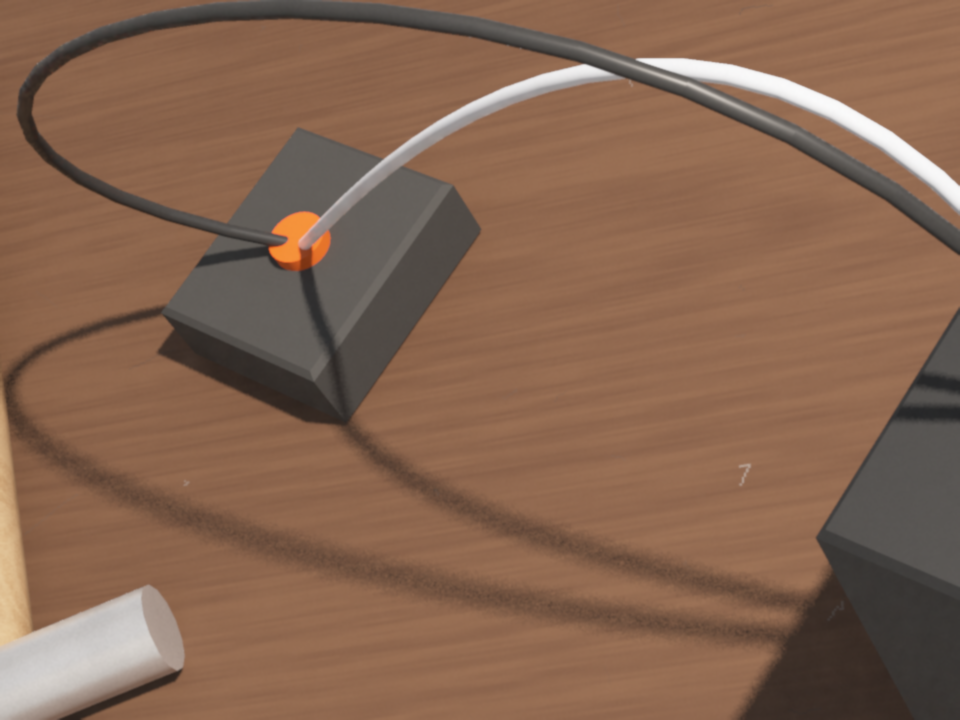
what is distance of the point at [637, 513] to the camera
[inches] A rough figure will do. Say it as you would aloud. twenty-eight inches
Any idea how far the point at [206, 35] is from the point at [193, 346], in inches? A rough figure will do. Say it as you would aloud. six inches
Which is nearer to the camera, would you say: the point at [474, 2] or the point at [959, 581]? the point at [959, 581]
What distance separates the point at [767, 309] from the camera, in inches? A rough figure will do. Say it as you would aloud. twenty-nine inches
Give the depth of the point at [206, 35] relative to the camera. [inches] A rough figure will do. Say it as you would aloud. thirty-five inches
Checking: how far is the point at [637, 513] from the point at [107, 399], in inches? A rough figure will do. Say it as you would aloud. eight inches
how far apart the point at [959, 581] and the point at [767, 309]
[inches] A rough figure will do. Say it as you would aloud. eight inches
